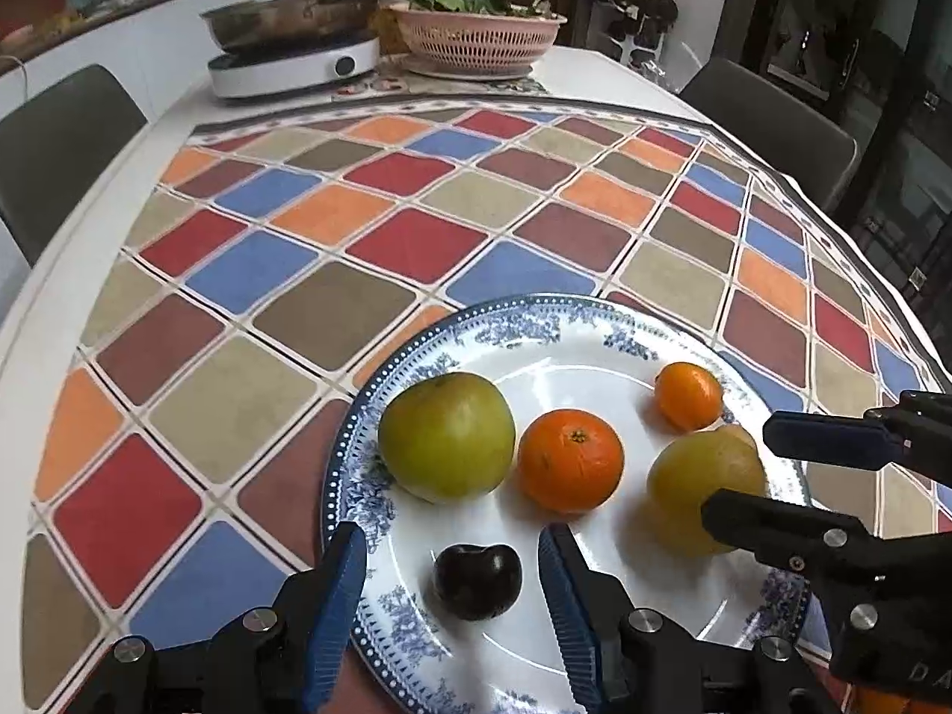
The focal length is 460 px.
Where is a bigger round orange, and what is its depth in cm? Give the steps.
Pixel: (571, 458)
Opposite edges: (570, 409), (570, 513)
Size in the image = 513 − 409 = 104 px
Physical size ≈ 3.9 cm
Depth = focal length × physical size / size in the image = 460 × 3.9 / 104 = 17.2 cm
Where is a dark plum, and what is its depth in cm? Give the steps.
Pixel: (476, 582)
Opposite edges: (433, 582), (521, 582)
Size in the image = 521 − 433 = 88 px
Physical size ≈ 2.9 cm
Depth = focal length × physical size / size in the image = 460 × 2.9 / 88 = 15.2 cm
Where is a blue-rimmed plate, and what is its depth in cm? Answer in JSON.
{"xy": [488, 683], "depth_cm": 13.5}
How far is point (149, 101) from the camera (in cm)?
110.9
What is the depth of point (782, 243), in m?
0.328
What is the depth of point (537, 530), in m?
0.173
